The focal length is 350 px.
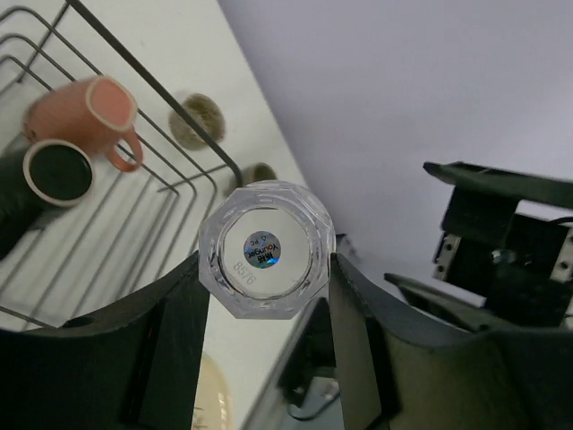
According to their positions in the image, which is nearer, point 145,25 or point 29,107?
point 29,107

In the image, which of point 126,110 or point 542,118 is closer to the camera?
point 126,110

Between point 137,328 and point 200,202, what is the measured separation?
1.422 feet

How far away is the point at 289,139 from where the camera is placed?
747mm

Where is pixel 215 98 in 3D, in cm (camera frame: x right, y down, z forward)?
(-11.1, -18.9, 55.7)

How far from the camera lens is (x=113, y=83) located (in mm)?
291

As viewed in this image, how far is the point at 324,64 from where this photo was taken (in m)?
0.632

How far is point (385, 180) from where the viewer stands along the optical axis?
2.344 ft

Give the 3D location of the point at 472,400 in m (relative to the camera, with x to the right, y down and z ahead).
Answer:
(0.023, 0.023, 0.043)

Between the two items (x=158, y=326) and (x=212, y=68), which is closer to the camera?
(x=158, y=326)

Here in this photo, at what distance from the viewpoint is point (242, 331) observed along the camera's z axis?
0.517 m

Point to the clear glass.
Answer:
[265,248]

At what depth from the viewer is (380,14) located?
0.556 meters

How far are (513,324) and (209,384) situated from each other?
35.3cm

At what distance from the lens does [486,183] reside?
9.73 inches

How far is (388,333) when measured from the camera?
0.217 ft

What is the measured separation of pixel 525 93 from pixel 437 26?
17.1 centimetres

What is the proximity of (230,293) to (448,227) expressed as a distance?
23.6 cm
